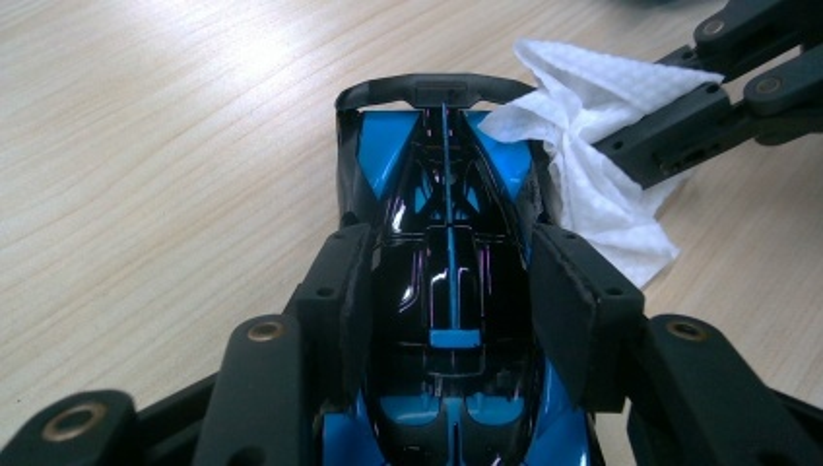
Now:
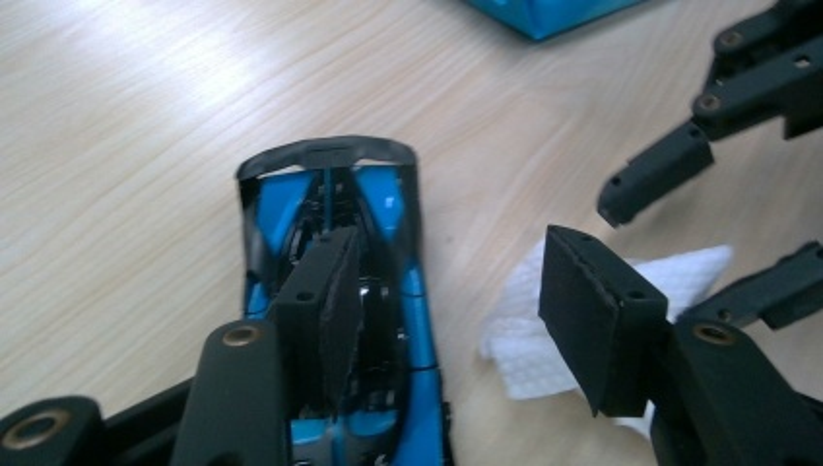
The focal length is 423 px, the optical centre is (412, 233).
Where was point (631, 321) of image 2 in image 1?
on the gripper
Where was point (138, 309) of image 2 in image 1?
[209, 258]
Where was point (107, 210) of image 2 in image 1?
[178, 151]
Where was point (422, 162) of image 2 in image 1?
hidden
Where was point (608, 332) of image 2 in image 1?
on the gripper
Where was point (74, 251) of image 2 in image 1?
[142, 191]
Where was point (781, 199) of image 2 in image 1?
out of view
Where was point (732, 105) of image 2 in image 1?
moved
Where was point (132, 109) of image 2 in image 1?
[207, 49]
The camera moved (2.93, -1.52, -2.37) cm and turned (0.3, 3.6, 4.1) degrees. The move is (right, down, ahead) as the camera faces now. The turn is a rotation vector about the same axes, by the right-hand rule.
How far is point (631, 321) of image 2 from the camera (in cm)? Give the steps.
In image 1: it moves with the camera, so can't triangulate
Depth by eye ~ 6.3 cm
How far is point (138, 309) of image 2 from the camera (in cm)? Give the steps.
In image 1: (209, 258)
Lens distortion: small
Corrected for the turn = (209, 258) rotated by (-0.3, -3.6, -4.1) degrees = (178, 277)
Disparity in x = 178 - 138 = 40 px
Pixels from centre = 178 - 412 = -234 px
Depth = (focal length * move right - pixels from centre * move ahead) / disparity = (423 * 2.93 - (-234) * (-2.37)) / 40 = (1239.39 - 554.58) / 40 = 684.81 / 40 = 17.1 cm
